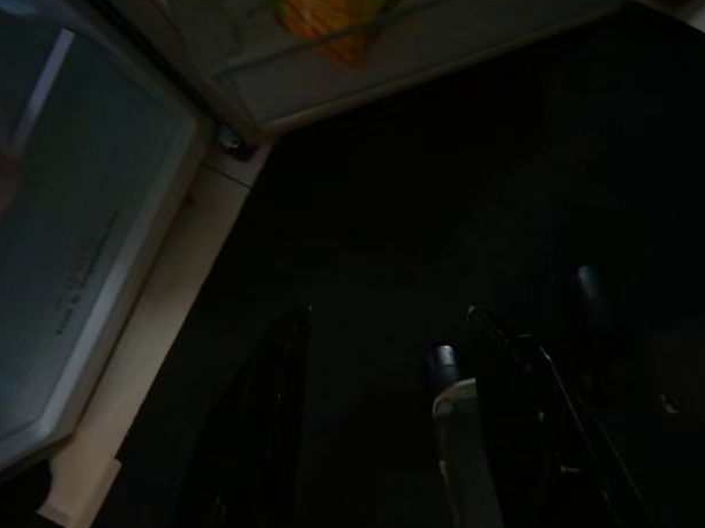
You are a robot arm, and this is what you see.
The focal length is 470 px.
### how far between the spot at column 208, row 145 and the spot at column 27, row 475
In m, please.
0.513 m.

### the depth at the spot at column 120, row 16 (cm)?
33.2 cm.

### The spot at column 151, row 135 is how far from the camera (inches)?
20.6 in.

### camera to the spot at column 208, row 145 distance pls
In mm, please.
622 mm.

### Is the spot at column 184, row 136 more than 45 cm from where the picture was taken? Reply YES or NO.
YES.

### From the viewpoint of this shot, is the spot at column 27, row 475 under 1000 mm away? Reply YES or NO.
YES.

